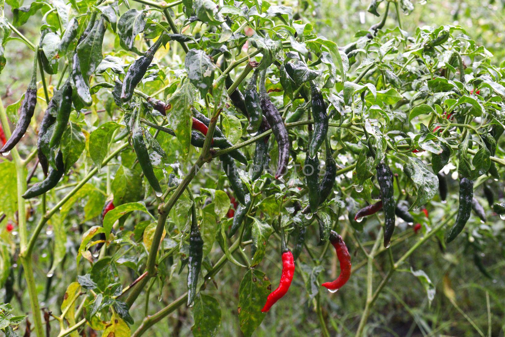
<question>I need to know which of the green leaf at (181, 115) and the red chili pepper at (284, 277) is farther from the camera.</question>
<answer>red chili pepper</answer>
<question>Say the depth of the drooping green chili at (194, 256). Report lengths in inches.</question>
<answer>23.8</answer>
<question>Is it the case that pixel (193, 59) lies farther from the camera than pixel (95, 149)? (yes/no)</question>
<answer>No</answer>
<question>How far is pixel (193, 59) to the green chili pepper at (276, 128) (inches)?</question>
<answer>4.0</answer>
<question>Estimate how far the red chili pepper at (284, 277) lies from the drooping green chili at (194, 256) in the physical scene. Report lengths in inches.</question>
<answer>3.7</answer>
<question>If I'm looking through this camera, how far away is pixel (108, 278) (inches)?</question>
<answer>26.0</answer>
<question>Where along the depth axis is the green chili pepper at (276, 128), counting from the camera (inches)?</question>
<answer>21.6</answer>
